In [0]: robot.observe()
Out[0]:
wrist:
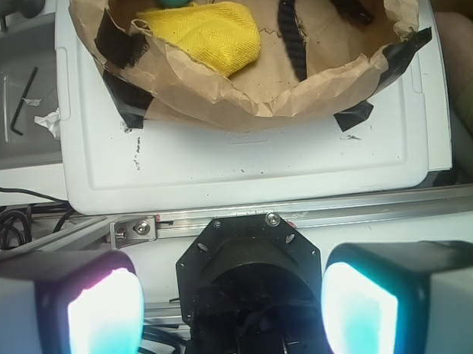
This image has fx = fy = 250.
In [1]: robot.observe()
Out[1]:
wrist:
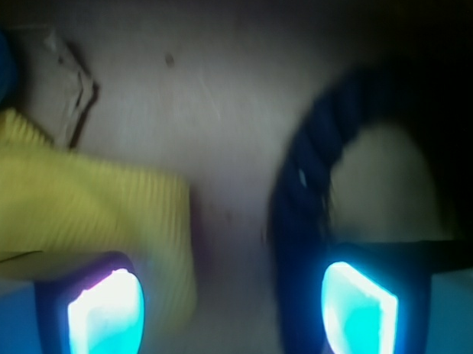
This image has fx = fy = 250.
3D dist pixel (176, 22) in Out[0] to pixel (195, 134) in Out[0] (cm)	11.0
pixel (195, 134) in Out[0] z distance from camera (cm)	27.2
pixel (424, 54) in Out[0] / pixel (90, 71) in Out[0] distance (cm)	38.1
